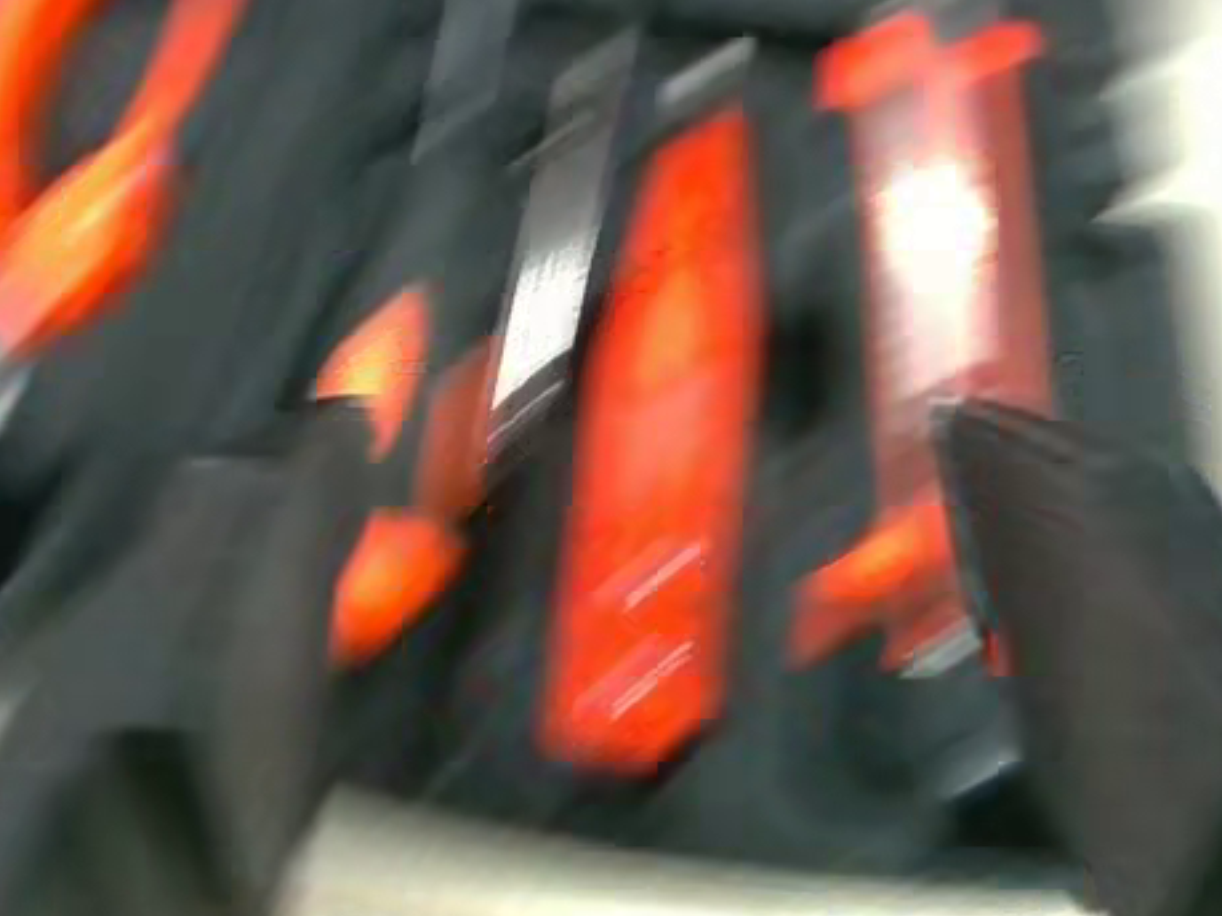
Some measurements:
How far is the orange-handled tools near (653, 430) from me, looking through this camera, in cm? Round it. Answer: approximately 15 cm
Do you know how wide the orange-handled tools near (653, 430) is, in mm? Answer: approximately 25 mm
